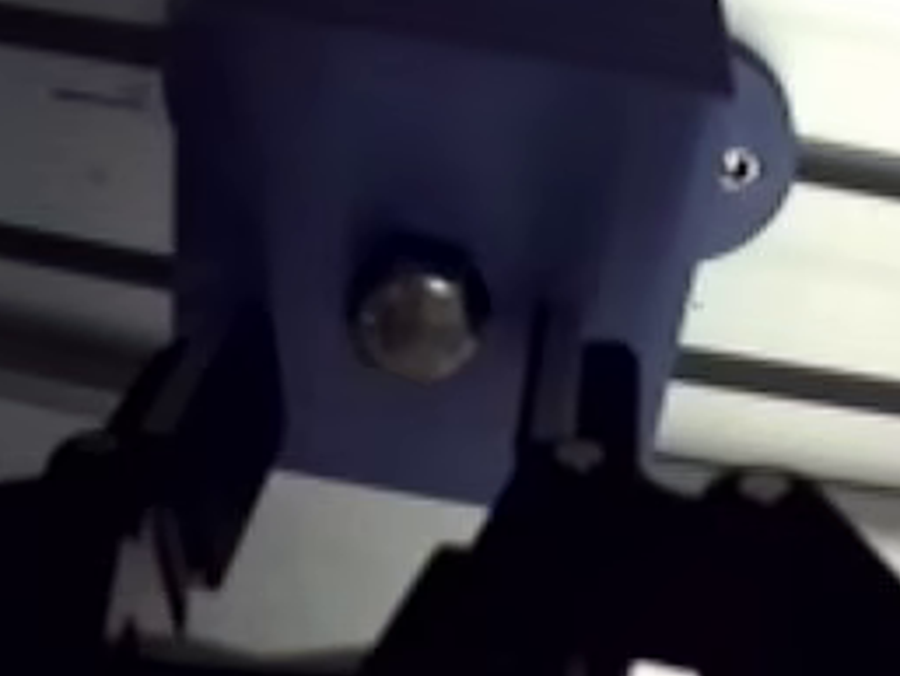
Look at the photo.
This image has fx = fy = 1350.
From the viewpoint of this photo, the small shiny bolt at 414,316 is 18cm away.
